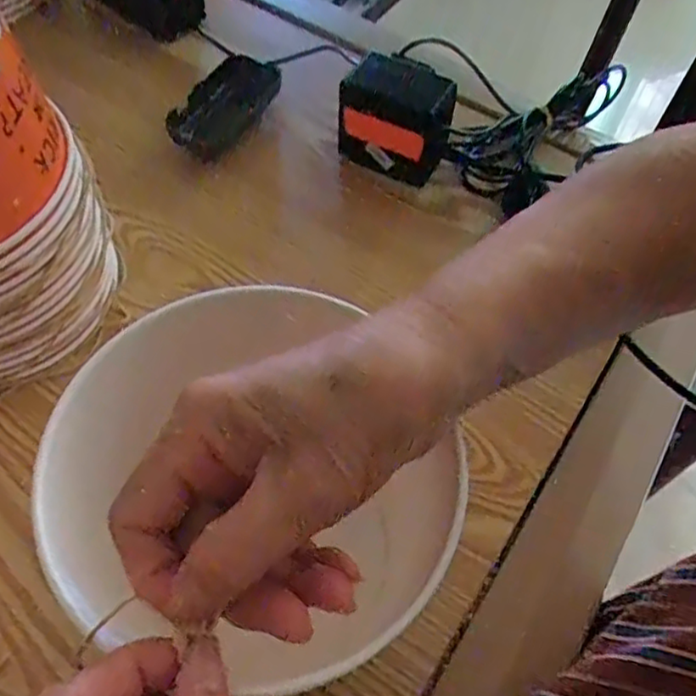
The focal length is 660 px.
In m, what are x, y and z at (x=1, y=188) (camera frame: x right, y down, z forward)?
(-0.170, -0.078, 0.327)

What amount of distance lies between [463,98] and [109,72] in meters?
0.311

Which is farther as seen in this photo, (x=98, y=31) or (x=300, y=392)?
(x=98, y=31)

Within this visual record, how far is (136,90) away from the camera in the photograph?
22.49 inches

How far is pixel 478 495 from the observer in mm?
391

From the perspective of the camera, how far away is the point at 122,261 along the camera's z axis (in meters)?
0.471

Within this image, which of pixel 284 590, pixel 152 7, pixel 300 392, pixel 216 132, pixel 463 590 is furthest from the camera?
pixel 152 7

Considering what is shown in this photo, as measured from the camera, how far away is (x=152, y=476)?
0.210 m

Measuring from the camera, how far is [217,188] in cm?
51.8

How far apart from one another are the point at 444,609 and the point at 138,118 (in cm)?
44.5

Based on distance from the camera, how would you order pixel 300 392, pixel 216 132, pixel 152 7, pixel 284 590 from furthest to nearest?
pixel 152 7 → pixel 216 132 → pixel 284 590 → pixel 300 392

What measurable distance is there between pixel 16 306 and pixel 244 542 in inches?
9.22

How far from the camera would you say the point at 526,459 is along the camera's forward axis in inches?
15.90

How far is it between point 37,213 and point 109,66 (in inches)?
11.77

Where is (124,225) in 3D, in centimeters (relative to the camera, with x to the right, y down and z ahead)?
(-16.5, -9.1, 49.1)

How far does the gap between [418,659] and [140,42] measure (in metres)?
0.558

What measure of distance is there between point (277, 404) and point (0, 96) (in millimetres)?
224

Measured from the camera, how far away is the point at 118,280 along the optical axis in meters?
0.461

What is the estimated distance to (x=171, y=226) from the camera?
19.41 inches

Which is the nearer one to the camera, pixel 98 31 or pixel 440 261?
pixel 440 261

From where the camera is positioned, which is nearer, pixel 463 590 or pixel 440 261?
pixel 463 590

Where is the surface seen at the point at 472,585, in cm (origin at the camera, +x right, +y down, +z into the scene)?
(6.8, 13.0, 36.5)

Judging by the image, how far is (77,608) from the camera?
0.228m
